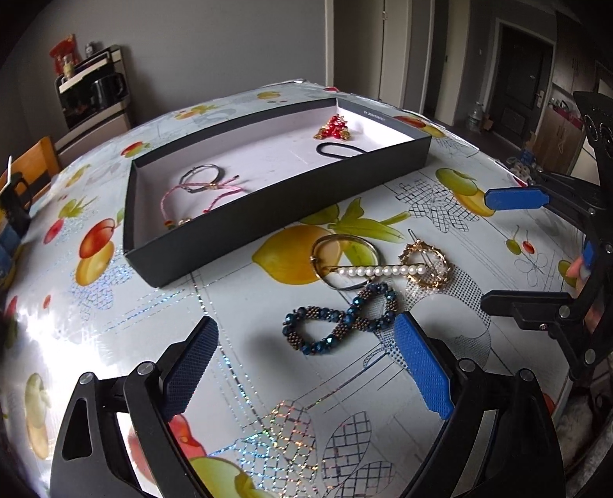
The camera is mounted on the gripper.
measured depth of the fruit-patterned worktop located at [267, 385] ... 108 millimeters.
the surface at [310, 394] depth from viewpoint ... 105 millimeters.
farther from lens, the surface at [506, 184] or the surface at [193, 100] ... The surface at [193, 100].
the surface at [349, 329] camera distance ... 125 millimeters.
camera range to the surface at [404, 443] ... 82 millimeters.
spatial distance the surface at [438, 183] to the fruit-patterned worktop located at [267, 385] ... 243 millimeters.
